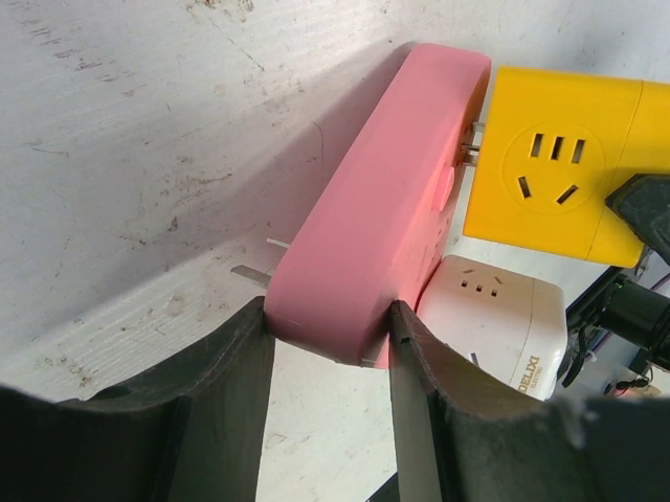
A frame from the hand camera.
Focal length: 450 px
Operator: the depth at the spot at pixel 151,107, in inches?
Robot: 5.4 in.
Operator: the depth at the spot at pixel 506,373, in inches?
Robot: 6.8 in.
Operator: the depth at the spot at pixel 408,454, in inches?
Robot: 3.4 in.
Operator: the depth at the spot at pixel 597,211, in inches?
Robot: 5.7 in.
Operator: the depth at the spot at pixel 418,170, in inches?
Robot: 5.5 in.
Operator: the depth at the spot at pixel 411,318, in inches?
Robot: 4.7 in.
